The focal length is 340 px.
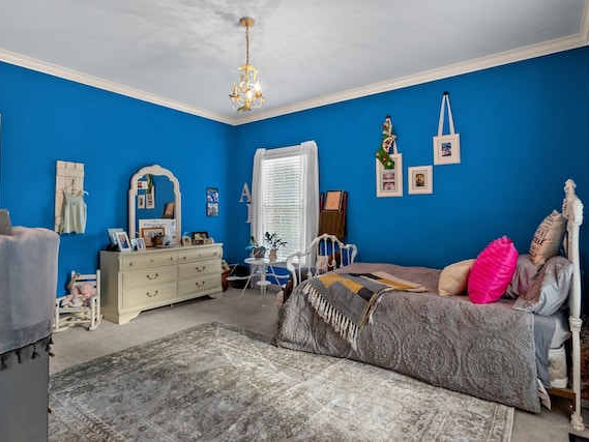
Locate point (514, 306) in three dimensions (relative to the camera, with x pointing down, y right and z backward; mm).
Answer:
(551, 1413, -2195)

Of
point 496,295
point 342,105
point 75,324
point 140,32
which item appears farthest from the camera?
point 342,105

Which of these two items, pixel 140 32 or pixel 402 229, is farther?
pixel 402 229

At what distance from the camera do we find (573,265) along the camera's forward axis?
203cm

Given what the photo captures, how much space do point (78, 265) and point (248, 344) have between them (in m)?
2.21

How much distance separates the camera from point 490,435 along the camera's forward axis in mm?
1852

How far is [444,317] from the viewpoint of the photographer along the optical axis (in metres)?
2.38

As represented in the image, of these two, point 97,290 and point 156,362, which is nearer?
point 156,362

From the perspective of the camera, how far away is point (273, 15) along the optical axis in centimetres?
263

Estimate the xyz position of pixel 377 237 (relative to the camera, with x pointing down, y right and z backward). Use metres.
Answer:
(0.20, 1.01, -4.17)

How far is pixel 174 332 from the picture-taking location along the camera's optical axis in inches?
135

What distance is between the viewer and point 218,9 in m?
2.56

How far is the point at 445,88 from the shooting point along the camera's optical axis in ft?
12.0

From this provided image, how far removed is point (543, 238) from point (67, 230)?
4379 millimetres

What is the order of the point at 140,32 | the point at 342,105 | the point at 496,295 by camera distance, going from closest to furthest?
the point at 496,295 → the point at 140,32 → the point at 342,105

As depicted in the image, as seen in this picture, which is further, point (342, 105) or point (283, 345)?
point (342, 105)

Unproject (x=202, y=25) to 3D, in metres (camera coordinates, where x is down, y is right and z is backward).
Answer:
(-1.58, -0.74, -2.77)

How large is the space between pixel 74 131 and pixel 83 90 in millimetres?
485

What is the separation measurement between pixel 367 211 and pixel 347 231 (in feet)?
1.26

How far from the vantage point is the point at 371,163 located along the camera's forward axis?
13.8ft

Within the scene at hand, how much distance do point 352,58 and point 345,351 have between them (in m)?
2.74

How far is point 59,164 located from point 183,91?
1.64 meters

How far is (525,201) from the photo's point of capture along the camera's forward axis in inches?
127
